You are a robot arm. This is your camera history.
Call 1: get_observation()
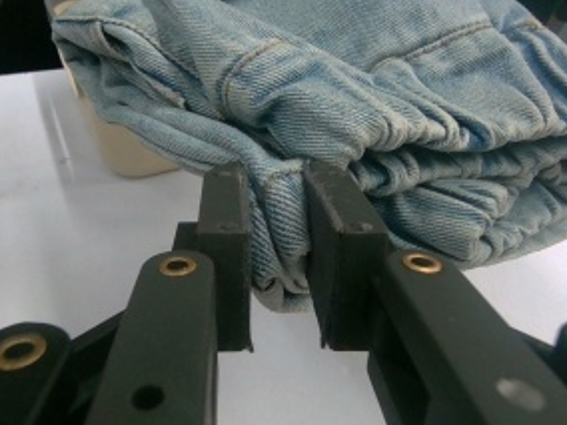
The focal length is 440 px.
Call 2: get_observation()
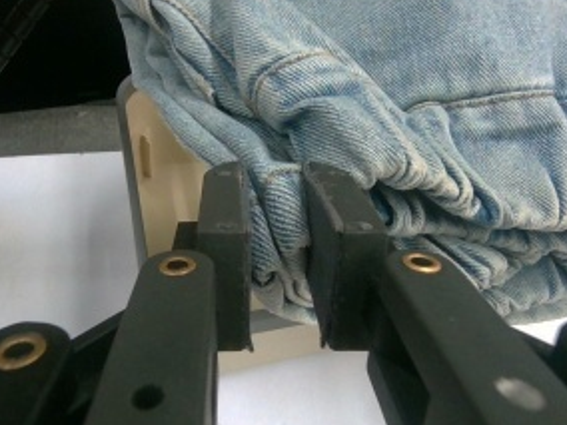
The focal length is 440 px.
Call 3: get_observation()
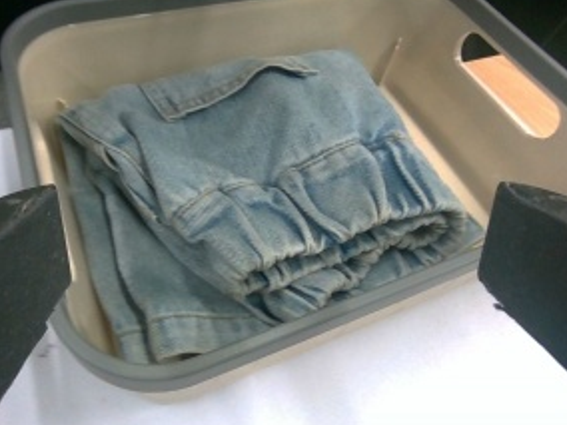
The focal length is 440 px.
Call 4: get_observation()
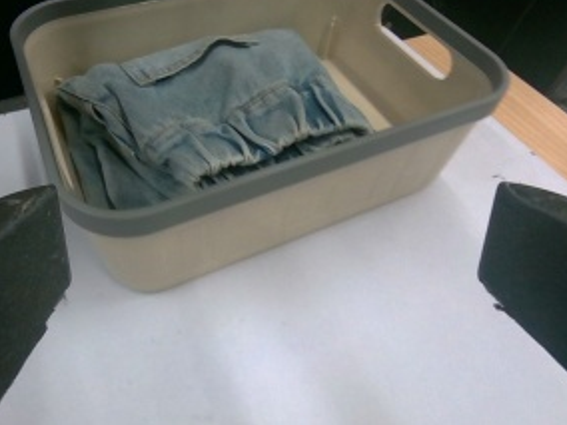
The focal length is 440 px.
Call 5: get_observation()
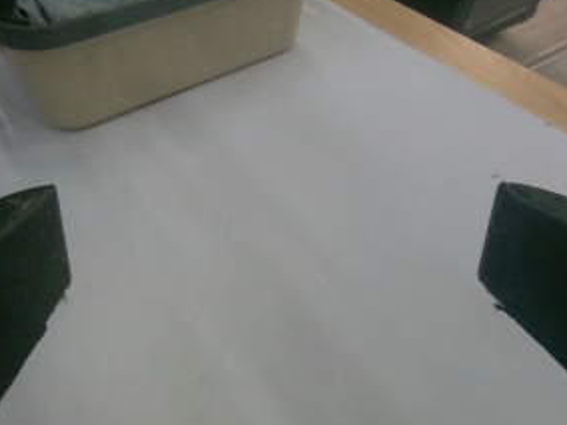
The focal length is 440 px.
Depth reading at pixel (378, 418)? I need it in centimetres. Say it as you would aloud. Twenty-two centimetres.
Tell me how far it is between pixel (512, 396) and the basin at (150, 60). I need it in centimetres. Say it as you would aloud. Thirty-one centimetres.
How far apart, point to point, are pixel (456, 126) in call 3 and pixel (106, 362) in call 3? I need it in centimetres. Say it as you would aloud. Twenty-seven centimetres.
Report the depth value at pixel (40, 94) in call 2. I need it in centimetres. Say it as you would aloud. One hundred nine centimetres.
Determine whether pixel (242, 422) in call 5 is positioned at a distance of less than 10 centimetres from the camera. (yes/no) No.
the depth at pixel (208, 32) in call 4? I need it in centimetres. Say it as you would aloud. Thirty-four centimetres.
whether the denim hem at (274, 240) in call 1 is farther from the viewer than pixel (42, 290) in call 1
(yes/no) No.
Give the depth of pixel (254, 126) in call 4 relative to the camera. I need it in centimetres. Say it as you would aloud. Twenty-six centimetres.
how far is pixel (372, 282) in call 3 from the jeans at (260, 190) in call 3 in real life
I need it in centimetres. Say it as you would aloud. Seven centimetres.
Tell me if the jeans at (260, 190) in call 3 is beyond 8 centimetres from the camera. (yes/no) Yes.
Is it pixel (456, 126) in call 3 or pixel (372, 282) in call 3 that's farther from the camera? Pixel (456, 126) in call 3.
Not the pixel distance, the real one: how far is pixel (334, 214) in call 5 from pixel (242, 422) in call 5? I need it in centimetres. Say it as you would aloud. Fourteen centimetres.
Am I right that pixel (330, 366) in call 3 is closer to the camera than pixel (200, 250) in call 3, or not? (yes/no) No.
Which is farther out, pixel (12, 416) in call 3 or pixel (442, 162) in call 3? Pixel (442, 162) in call 3.
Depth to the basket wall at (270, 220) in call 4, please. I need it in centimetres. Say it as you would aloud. Twenty-five centimetres.
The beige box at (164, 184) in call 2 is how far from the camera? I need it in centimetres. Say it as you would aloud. Thirty-two centimetres.
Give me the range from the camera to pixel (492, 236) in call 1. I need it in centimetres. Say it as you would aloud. Fourteen centimetres.
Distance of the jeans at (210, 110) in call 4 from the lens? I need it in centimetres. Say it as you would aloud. Twenty-eight centimetres.
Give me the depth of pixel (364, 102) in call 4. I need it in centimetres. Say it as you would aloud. Thirty-eight centimetres.
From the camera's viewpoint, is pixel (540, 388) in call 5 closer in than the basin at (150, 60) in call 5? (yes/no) Yes.
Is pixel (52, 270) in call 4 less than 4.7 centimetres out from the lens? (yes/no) No.
